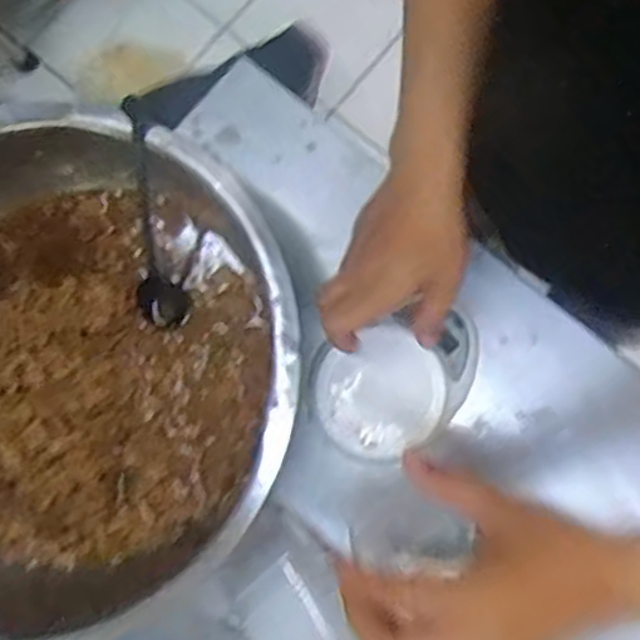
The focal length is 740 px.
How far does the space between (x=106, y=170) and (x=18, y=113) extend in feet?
0.279

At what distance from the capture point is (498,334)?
25.67 inches

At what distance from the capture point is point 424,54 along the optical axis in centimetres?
46.3

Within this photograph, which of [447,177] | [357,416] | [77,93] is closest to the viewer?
[447,177]

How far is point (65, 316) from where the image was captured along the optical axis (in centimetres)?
64.0

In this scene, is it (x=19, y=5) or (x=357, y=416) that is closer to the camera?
(x=357, y=416)

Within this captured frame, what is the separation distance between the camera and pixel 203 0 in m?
1.517

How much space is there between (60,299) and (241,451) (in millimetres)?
189

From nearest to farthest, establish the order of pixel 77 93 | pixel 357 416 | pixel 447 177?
pixel 447 177 < pixel 357 416 < pixel 77 93

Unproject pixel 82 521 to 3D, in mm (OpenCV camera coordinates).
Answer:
(-179, 151, 646)

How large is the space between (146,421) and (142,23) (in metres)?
1.111

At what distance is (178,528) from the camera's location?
0.638 metres

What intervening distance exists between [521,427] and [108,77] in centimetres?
119.4

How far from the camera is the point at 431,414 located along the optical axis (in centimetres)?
62.9

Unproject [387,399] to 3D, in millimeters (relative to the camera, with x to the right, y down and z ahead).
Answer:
(59, 64, 629)

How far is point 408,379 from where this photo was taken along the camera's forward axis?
0.631m

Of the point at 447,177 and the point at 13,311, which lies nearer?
the point at 447,177

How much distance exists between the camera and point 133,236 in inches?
26.00

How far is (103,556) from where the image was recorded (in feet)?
2.119

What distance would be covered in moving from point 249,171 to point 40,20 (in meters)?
1.087

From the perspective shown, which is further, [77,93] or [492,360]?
[77,93]

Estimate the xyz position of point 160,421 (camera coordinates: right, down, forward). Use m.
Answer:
(-0.124, 0.077, 0.650)

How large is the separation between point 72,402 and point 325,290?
0.227m
